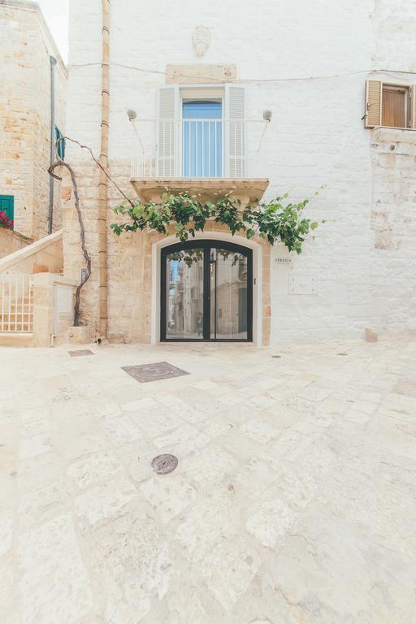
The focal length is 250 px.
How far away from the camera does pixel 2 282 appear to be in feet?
16.7

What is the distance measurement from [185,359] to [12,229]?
764 centimetres

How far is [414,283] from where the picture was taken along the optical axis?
6.00m

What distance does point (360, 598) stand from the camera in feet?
2.65

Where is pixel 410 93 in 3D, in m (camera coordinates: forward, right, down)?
(5.99, 4.93, -5.30)

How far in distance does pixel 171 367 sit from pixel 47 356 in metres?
2.19

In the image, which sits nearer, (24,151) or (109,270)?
(109,270)

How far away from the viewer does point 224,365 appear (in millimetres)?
3773

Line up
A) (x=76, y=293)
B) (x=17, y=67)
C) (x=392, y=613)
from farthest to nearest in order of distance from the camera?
(x=17, y=67), (x=76, y=293), (x=392, y=613)

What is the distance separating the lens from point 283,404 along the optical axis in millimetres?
2307

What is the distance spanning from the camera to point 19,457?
4.83ft

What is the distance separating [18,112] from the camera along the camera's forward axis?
912 centimetres

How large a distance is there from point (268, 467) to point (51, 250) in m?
7.53

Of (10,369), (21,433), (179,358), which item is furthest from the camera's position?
(179,358)

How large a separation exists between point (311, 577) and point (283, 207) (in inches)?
223

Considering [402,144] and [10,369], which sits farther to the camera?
[402,144]

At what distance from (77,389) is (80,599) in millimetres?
2044

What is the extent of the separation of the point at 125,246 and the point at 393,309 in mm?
6533

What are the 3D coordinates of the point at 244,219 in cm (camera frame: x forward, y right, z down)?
(507, 74, -190)

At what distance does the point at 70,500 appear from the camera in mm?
1173

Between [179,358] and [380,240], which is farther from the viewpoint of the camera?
[380,240]

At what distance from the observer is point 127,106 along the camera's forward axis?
5.68 meters

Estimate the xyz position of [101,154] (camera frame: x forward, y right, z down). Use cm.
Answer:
(551, -239, -351)
